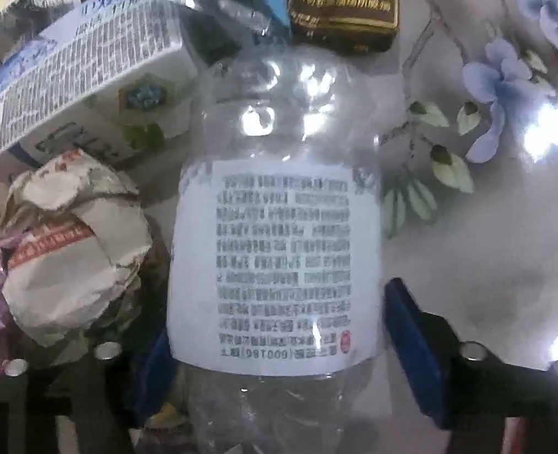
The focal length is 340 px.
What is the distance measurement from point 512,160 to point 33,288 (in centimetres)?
18.2

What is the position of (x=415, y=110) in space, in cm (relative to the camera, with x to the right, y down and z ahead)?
(5.9, -4.9, 13.1)

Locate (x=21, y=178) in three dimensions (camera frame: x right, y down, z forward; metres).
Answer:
(-0.089, -0.014, 0.091)

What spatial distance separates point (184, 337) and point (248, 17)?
96 mm

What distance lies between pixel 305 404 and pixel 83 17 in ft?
0.617

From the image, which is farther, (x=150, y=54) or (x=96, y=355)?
(x=150, y=54)

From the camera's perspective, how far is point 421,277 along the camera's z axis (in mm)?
122

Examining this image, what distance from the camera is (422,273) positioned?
12.3cm

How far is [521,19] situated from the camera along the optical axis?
0.420ft

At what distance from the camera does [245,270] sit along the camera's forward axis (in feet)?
0.247

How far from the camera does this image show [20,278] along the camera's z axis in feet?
0.240

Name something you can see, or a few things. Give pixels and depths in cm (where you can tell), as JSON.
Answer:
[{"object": "clear plastic bottle", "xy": [275, 258]}, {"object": "carton", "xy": [87, 76], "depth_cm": 9.8}]

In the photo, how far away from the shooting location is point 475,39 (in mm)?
131

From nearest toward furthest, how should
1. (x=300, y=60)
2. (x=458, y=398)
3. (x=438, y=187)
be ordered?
(x=458, y=398)
(x=300, y=60)
(x=438, y=187)

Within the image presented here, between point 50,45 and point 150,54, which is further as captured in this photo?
point 50,45

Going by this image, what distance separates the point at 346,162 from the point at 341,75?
2.8 cm

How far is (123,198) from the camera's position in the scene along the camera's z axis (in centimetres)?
11.0

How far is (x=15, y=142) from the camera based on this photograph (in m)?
0.100
